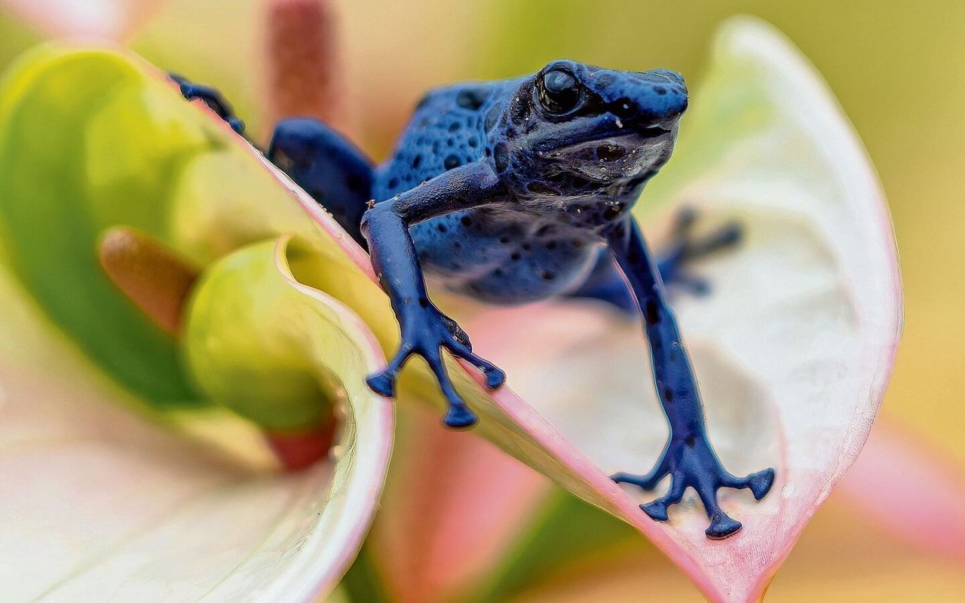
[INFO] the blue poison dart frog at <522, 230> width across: 29 mm
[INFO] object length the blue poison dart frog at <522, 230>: 50 mm
